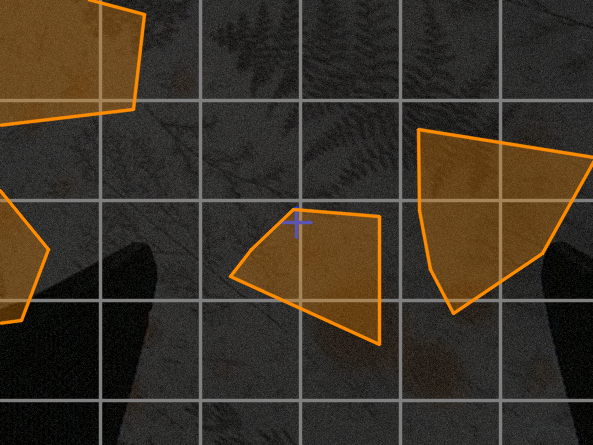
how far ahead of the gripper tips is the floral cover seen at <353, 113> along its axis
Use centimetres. Approx. 15.3 centimeters
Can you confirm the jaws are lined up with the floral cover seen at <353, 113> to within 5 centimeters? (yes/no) No
